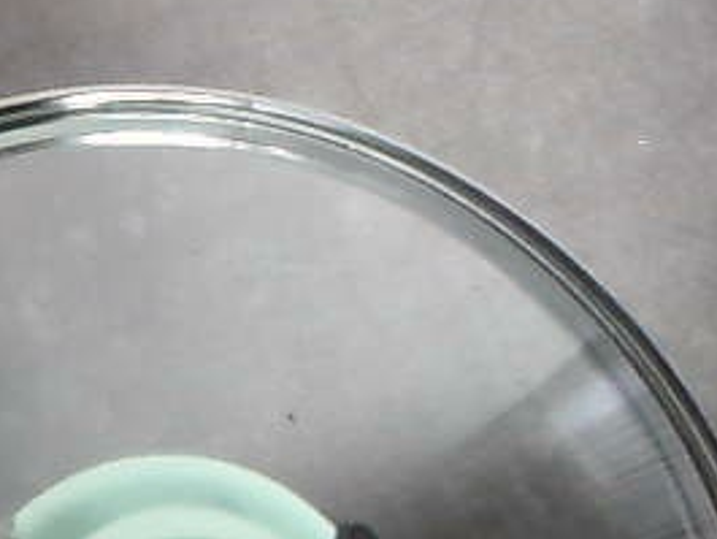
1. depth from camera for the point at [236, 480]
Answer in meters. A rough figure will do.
Approximately 0.12 meters.
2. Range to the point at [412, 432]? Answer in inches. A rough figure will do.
It's about 15 inches away.
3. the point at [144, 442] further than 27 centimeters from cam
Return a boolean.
true
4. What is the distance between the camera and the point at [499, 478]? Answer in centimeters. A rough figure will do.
37 centimeters or so.
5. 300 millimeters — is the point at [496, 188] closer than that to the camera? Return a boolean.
false
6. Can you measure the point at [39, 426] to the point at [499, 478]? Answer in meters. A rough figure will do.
That's roughly 0.14 meters.
